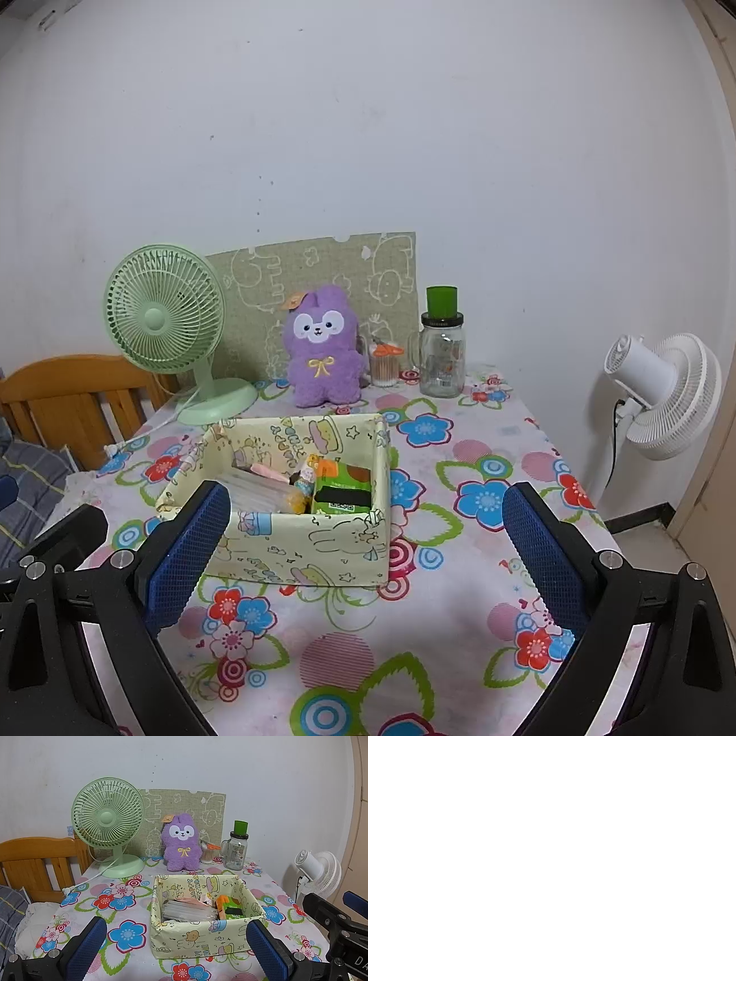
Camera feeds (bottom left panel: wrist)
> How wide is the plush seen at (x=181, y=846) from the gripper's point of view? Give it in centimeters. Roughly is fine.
Probably around 13 cm.
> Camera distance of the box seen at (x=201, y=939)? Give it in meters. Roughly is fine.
It's 0.24 m away.
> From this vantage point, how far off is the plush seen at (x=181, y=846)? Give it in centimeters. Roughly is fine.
Approximately 58 cm.
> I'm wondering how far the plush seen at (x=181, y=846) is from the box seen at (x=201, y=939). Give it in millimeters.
Around 386 mm, point to point.
